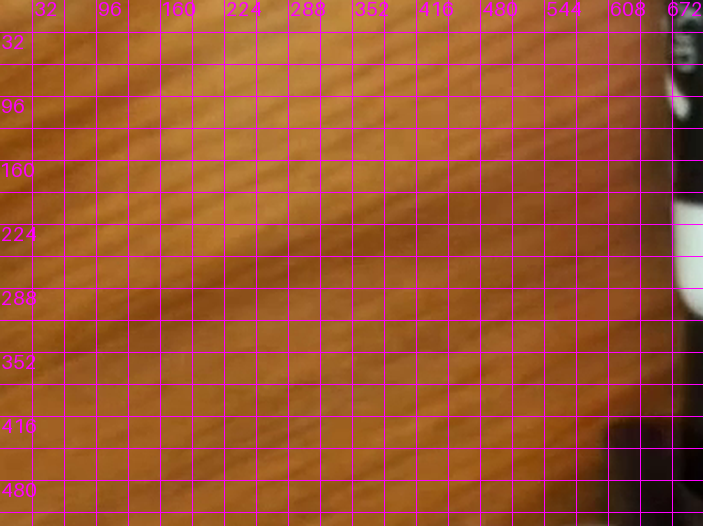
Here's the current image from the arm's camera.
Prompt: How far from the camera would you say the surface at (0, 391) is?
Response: 0.190 metres

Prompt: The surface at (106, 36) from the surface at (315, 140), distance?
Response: 0.030 metres

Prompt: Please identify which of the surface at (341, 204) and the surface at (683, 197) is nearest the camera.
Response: The surface at (683, 197)

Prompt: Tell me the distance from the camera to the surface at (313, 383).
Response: 0.182 metres

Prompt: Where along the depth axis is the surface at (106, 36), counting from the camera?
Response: 0.176 metres

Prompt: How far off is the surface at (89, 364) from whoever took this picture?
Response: 0.187 metres

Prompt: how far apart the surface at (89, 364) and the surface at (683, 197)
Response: 0.089 metres

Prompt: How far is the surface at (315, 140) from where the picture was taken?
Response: 0.174 metres

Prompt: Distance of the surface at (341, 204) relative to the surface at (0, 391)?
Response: 0.058 metres

